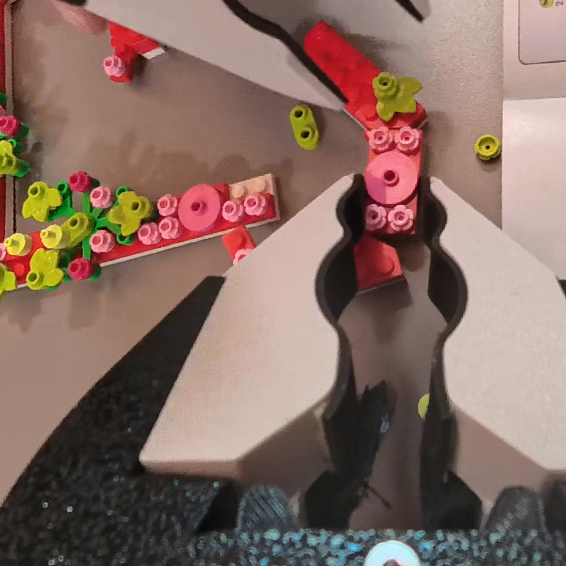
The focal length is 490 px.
Q1. Estimate how far the L-shaped flowered assembly located at [55, 217] lies from the red lego strip located at [391, 154] in the physical scene. I need it in inches.
A1. approx 5.0 inches

Q2. I'm trying to figure out if the spot at pixel [72, 378] or the red lego strip located at [391, 154] is closer to the camera. Which?
A2. The red lego strip located at [391, 154].

Q3. How much is the distance from the spot at pixel [377, 65] to the spot at pixel [449, 244], in inches?
A3. Looks like 3.5 inches.

Q4. Check which of the spot at pixel [449, 244] and the L-shaped flowered assembly located at [55, 217] is farther from the camera.
A4. The L-shaped flowered assembly located at [55, 217] is farther.

Q5. what depth is the spot at pixel [171, 275] at
I need it in inches.
A5. Roughly 7.4 inches.

Q6. Tell me whether the spot at pixel [117, 45] is closer to the camera than the spot at pixel [377, 65]. Answer yes or no.
A6. no

Q7. What's the distance to the spot at pixel [377, 522] from the camera position, in inches?
A7. It's about 5.8 inches away.

